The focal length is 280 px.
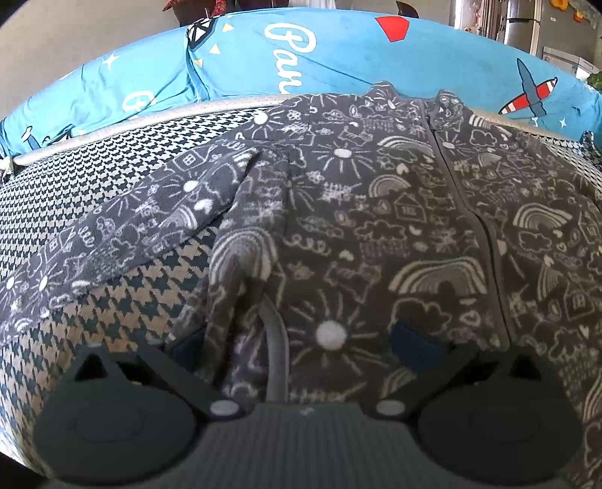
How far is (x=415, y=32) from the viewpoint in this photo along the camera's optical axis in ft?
1.065

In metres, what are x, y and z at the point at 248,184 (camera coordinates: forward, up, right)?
(0.204, 0.056, -0.044)

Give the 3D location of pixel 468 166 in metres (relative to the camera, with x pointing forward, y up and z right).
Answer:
(0.252, 0.099, 0.172)

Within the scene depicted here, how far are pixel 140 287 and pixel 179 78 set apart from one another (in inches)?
15.58

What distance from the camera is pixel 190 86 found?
0.380 metres

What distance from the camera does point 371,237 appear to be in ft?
0.631

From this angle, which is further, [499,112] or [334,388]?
[499,112]

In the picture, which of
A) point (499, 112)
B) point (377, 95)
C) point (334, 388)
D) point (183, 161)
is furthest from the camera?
point (499, 112)

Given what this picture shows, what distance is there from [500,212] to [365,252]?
13.9 centimetres

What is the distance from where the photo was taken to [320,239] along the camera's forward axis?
18.7 cm

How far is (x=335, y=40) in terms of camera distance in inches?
13.53

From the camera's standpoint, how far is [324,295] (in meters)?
0.148

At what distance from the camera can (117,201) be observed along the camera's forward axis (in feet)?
0.759

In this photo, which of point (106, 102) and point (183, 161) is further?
point (106, 102)

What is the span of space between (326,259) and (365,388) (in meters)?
0.085

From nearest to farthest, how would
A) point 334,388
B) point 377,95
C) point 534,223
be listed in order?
point 334,388 → point 534,223 → point 377,95

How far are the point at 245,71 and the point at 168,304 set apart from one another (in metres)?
0.392

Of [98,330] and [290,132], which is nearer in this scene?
[98,330]

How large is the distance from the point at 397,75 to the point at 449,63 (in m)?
0.104

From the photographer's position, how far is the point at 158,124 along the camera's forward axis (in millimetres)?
383

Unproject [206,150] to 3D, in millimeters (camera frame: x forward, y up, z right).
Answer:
(278, 120, -111)

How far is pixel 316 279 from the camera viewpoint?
0.510ft

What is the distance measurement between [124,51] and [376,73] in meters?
0.470
